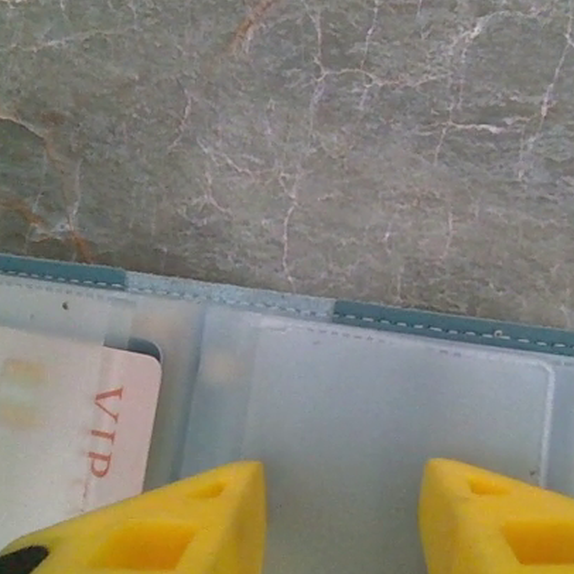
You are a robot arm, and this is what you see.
**Question:** Shift the hand to face the pale pink credit card seen at [21, 430]: how much over and up or down?
**Answer:** left 2.4 inches, then up 0.0 inches

**Question:** how far forward must the claw go to be level with the pale pink credit card seen at [21, 430]
**Answer:** 0.5 inches

